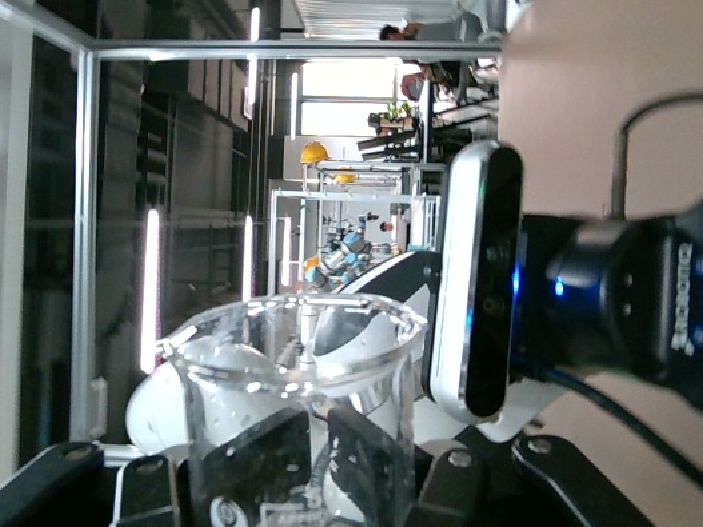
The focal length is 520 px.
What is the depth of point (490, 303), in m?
0.22
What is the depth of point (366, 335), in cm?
13.6
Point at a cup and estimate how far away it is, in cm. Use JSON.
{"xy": [296, 380], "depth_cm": 9.8}
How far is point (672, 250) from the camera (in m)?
0.20
